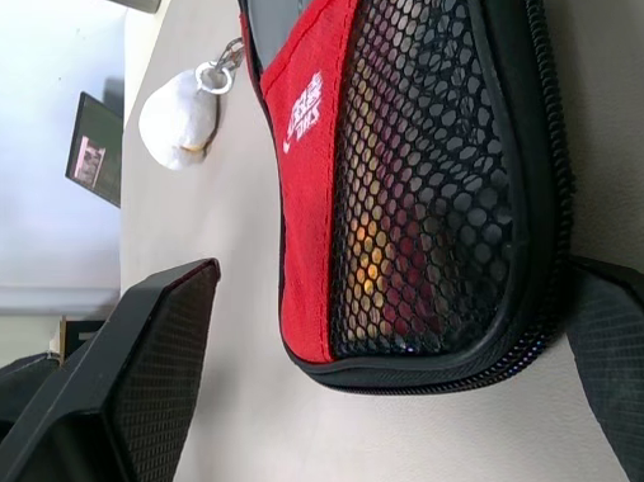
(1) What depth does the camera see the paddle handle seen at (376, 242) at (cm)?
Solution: 12.6 cm
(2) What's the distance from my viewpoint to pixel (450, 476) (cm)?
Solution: 12.9 cm
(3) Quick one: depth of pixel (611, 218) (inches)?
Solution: 3.7 in
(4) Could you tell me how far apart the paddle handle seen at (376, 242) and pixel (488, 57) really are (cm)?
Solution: 5.1 cm
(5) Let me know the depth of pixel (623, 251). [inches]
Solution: 3.7 in
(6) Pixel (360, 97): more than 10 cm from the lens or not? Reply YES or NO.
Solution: YES
